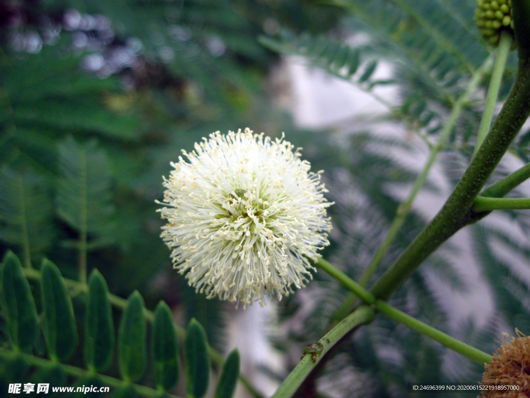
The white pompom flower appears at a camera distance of 4.9 cm.
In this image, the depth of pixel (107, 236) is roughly 6.3 cm.
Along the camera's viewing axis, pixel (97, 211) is 6.3 cm out.
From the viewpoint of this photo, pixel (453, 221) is 4.4 cm away.
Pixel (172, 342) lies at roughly 4.3 cm from the camera.
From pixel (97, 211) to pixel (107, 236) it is 0.4 cm.
